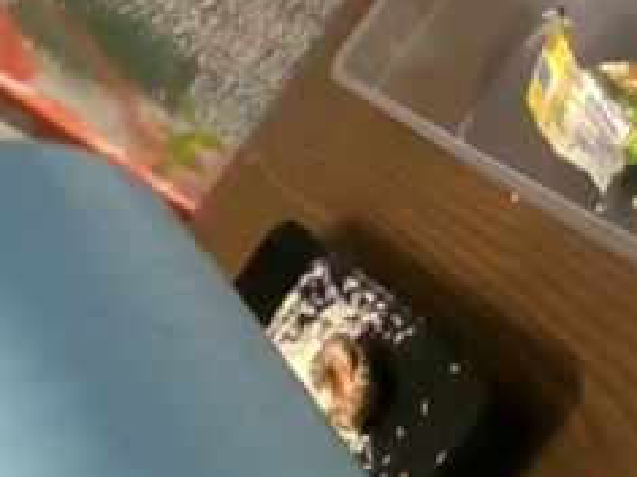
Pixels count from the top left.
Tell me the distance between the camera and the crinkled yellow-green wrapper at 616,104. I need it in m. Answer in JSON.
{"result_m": 0.470}
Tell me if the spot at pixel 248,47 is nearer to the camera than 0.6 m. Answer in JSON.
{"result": false}
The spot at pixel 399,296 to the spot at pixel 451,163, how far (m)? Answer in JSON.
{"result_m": 0.099}
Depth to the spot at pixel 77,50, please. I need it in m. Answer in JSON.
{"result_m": 0.782}
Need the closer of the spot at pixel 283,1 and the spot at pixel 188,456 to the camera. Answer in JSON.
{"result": "spot at pixel 188,456"}
